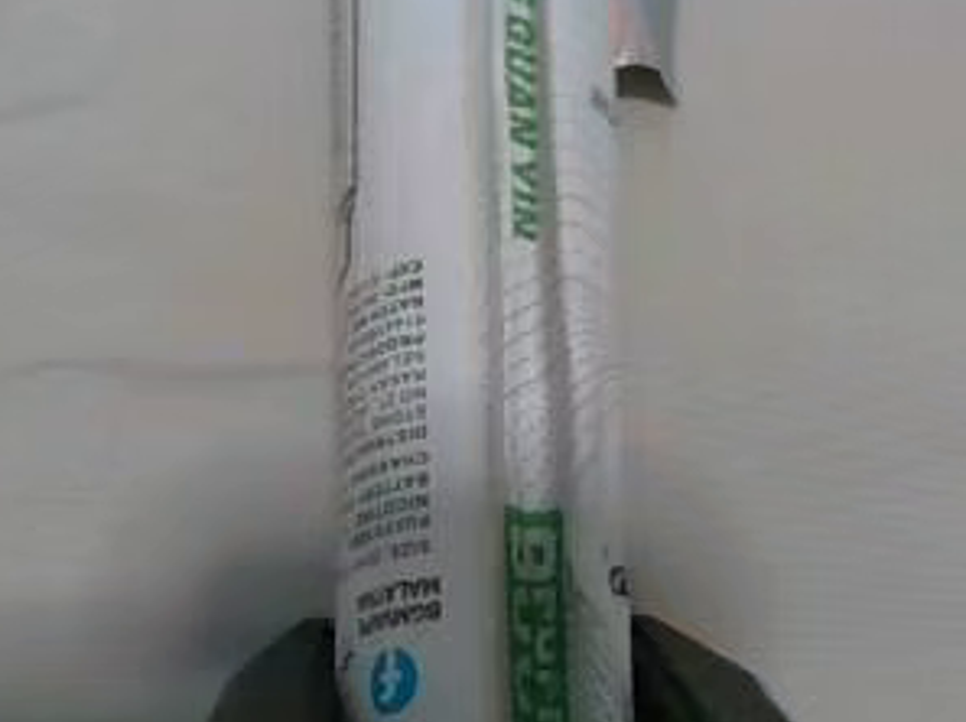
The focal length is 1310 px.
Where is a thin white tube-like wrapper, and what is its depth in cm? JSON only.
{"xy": [483, 619], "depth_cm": 8.8}
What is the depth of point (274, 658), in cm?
9.6
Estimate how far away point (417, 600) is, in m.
0.090
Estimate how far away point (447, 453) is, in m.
0.093
